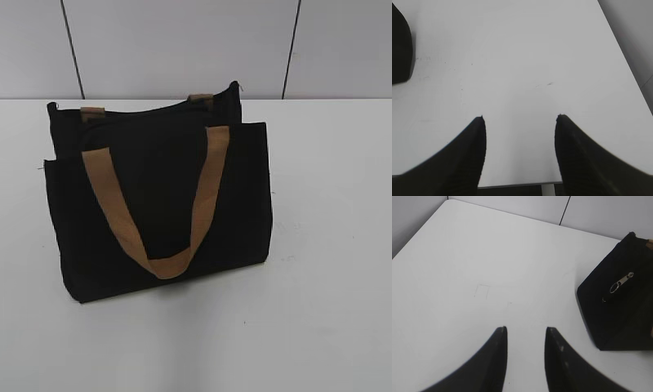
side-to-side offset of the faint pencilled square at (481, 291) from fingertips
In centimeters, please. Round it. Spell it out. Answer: nine centimetres left
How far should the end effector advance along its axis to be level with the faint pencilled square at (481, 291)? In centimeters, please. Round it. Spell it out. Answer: twenty-nine centimetres
